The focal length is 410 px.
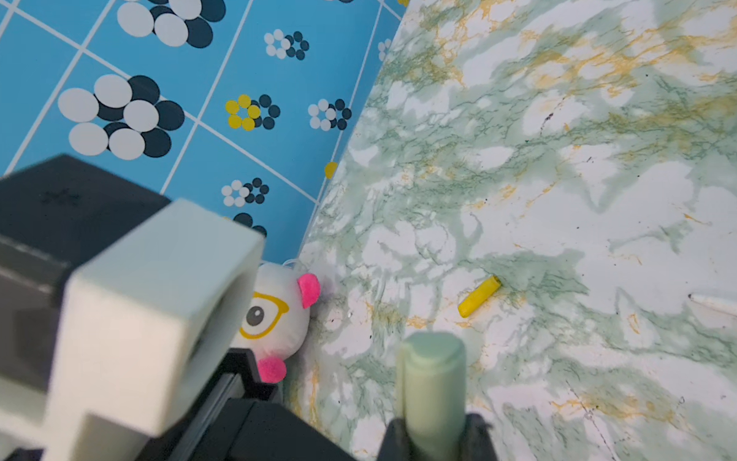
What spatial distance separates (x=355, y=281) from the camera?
479 millimetres

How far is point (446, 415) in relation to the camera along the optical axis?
8.5 cm

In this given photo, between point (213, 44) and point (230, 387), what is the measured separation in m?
0.493

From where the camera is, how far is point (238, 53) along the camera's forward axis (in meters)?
0.559

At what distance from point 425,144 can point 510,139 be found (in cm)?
11.6

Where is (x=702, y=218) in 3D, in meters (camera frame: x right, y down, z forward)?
(0.210, -0.007, 0.233)

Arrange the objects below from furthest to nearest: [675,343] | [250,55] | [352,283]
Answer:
[250,55]
[352,283]
[675,343]

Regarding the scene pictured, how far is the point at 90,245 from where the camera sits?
7.8 cm

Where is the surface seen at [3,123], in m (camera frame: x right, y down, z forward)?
(-0.367, -0.104, 0.462)

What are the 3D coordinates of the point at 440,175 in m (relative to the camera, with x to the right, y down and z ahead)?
(0.080, -0.055, 0.427)

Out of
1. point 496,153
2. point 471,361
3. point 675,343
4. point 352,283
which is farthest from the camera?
point 352,283

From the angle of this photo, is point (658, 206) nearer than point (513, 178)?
Yes

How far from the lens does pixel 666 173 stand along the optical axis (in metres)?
0.257

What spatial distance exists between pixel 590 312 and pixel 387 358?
0.640ft

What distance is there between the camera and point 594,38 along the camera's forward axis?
0.332 metres

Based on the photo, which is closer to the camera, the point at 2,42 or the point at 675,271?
the point at 675,271

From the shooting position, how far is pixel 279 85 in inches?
23.47

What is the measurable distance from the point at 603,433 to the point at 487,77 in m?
0.322

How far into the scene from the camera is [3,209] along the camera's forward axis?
0.255 feet

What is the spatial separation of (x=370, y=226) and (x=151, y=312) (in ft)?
1.384

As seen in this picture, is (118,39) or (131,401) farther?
(118,39)

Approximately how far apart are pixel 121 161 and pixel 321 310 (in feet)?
0.955

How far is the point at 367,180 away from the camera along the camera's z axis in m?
0.526
